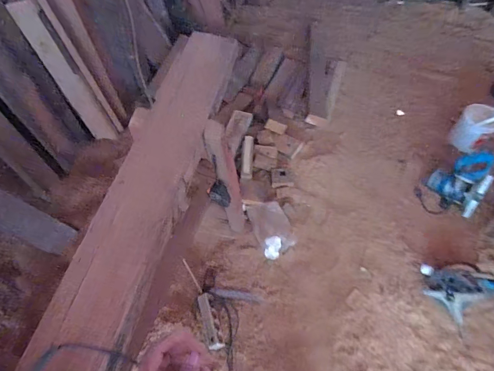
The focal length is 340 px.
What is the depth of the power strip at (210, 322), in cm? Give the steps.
Opposite edges: (199, 294), (217, 350)
Real size ≈ 22.3 cm
Size in the image = √((217 − 199)² + (350 − 294)²) = 59 px
Depth = focal length × real size / size in the image = 340 × 22.3 / 59 = 128.5 cm
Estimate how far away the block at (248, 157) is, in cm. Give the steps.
Opposite edges: (248, 135), (245, 179)
Real size ≈ 21.3 cm
Size in the image = √((248 − 245)² + (179 − 135)²) = 44 px
Depth = focal length × real size / size in the image = 340 × 21.3 / 44 = 164.6 cm
